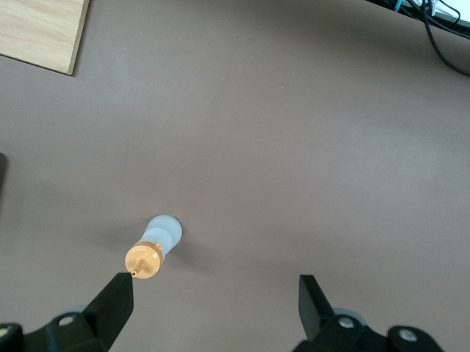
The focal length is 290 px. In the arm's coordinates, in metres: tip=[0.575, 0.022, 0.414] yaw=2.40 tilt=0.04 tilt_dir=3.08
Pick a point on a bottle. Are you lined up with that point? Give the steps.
Bottle: pixel (164, 231)
Going straight down, the gripper lands at: (222, 188)
Offset right in the picture: about -0.105 m
Offset up in the picture: about -0.066 m
Picture right, in the arm's axes = (cos(yaw), sin(yaw)) = (cos(2.40), sin(2.40)) = (-0.737, 0.675)
Picture up, in the arm's axes = (-sin(yaw), cos(yaw)) = (-0.675, -0.737)
Move = offset right * picture right + offset up * picture up = -0.105 * (-0.737, 0.675) + (-0.066) * (-0.675, -0.737) = (0.122, -0.022) m
New position = tip + move = (0.575, 0.022) + (0.122, -0.022) = (0.697, 0.000) m
Length of the move = sqrt(0.122^2 + (-0.022)^2) = 0.124 m
Lined up (within 0.02 m)? 0.124 >= 0.02, so no
